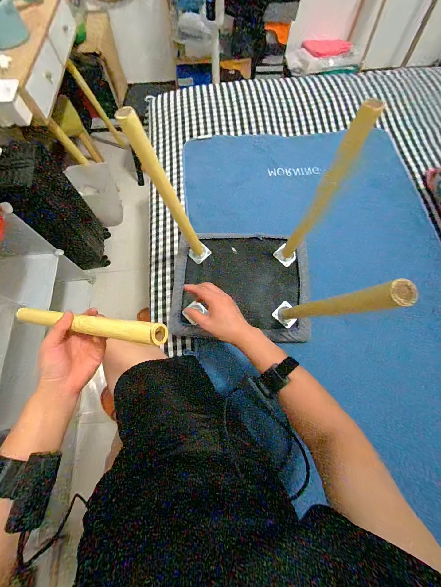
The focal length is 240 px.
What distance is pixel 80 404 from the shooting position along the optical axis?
114.4 cm

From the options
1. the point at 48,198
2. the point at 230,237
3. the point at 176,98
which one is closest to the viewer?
the point at 230,237

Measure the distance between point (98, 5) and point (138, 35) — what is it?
0.835 feet

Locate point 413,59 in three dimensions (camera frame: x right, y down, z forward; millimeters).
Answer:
(1322, -1606, 1661)

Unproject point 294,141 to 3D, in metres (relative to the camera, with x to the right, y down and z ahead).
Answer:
(0.238, -0.490, 0.783)

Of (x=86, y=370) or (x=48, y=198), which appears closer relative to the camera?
(x=86, y=370)

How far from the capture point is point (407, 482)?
306mm

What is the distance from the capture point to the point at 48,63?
100.0cm

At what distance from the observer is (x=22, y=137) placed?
0.996m

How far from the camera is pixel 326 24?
5.356 ft

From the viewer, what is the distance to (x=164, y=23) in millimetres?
1515

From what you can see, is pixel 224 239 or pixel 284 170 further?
pixel 284 170

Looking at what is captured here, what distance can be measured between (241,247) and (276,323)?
21.8cm

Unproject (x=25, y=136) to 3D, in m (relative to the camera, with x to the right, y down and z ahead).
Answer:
(-0.806, -0.648, 1.002)

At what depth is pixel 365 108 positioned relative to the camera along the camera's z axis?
30.7cm

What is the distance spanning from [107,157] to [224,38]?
3.224ft

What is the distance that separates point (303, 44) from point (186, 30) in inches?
33.71

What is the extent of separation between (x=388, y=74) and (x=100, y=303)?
1623 millimetres

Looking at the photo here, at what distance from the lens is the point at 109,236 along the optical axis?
4.808 ft

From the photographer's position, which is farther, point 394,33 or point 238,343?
point 394,33

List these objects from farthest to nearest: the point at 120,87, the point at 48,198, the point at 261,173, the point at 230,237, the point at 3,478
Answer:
the point at 120,87
the point at 48,198
the point at 261,173
the point at 230,237
the point at 3,478

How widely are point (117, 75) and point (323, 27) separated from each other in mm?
1420

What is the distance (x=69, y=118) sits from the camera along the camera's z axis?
1263 mm
